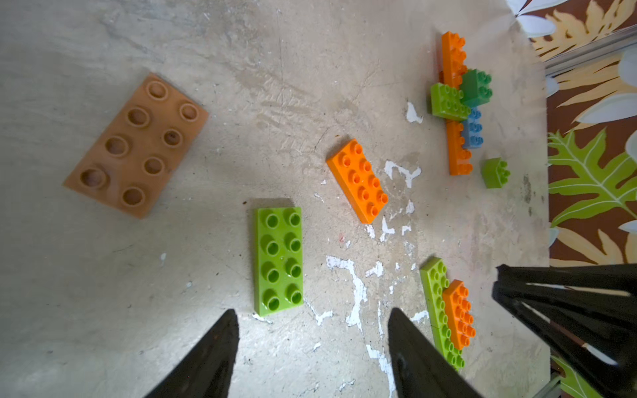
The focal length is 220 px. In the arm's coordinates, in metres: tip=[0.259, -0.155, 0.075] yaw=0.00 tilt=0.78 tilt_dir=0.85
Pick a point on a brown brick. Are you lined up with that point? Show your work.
Brown brick: pixel (136, 145)
Going straight down, the gripper lands at: (268, 288)
Gap right in the image ≈ -0.069 m
Gap up in the image ≈ 0.075 m
Image right, in the arm's axes = (cos(yaw), sin(yaw)) = (cos(0.00), sin(0.00)) = (1.000, 0.000)
Image up, in the arm's axes = (-sin(yaw), cos(yaw)) = (0.000, 1.000)
Move = gap right × image right + gap up × image up = -0.069 × (1.000, 0.000) + 0.075 × (0.000, 1.000) = (-0.069, 0.075) m
Target = tip + move = (0.259, -0.155) + (-0.069, 0.075) = (0.190, -0.080) m
Distance to move = √((-0.069)² + 0.075²) = 0.102 m
Lined up (within 0.02 m)? 0.102 ≥ 0.02, so no
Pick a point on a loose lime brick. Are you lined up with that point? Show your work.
Loose lime brick: pixel (279, 259)
Going straight down, the gripper lands at: (268, 288)
Gap right in the image ≈ 0.008 m
Gap up in the image ≈ 0.016 m
Image right, in the arm's axes = (cos(yaw), sin(yaw)) = (cos(0.00), sin(0.00)) = (1.000, 0.000)
Image up, in the arm's axes = (-sin(yaw), cos(yaw)) = (0.000, 1.000)
Move = gap right × image right + gap up × image up = 0.008 × (1.000, 0.000) + 0.016 × (0.000, 1.000) = (0.008, 0.016) m
Target = tip + move = (0.259, -0.155) + (0.008, 0.016) = (0.267, -0.139) m
Distance to move = √(0.008² + 0.016²) = 0.018 m
Lined up (within 0.02 m)? 0.018 < 0.02, so yes
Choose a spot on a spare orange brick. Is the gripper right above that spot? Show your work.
Spare orange brick: pixel (359, 181)
Going straight down, the gripper lands at: (268, 288)
Gap right in the image ≈ 0.075 m
Gap up in the image ≈ 0.069 m
Image right, in the arm's axes = (cos(yaw), sin(yaw)) = (cos(0.00), sin(0.00)) = (1.000, 0.000)
Image up, in the arm's axes = (-sin(yaw), cos(yaw)) = (0.000, 1.000)
Move = gap right × image right + gap up × image up = 0.075 × (1.000, 0.000) + 0.069 × (0.000, 1.000) = (0.075, 0.069) m
Target = tip + move = (0.259, -0.155) + (0.075, 0.069) = (0.334, -0.086) m
Distance to move = √(0.075² + 0.069²) = 0.102 m
Lined up (within 0.02 m)? 0.102 ≥ 0.02, so no
